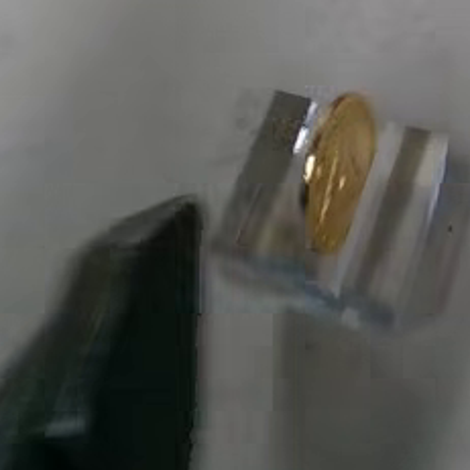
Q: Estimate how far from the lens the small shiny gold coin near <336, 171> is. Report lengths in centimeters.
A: The small shiny gold coin near <336, 171> is at a depth of 11.9 centimeters.
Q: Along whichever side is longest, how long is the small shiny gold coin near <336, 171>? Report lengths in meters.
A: The physical length of the small shiny gold coin near <336, 171> comes to roughly 0.025 meters.
